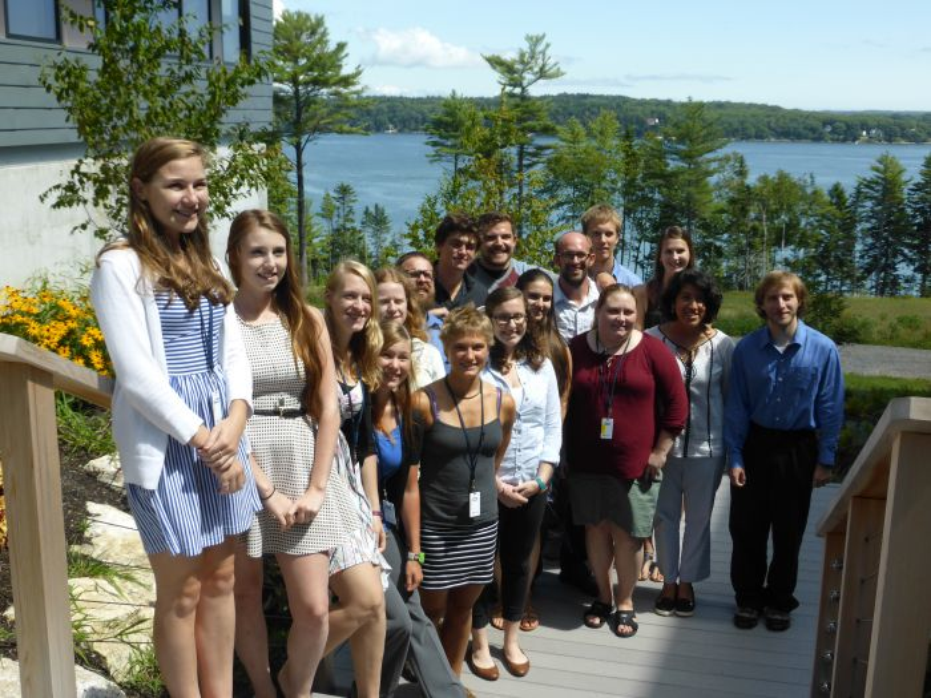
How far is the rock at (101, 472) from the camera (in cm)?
548.8
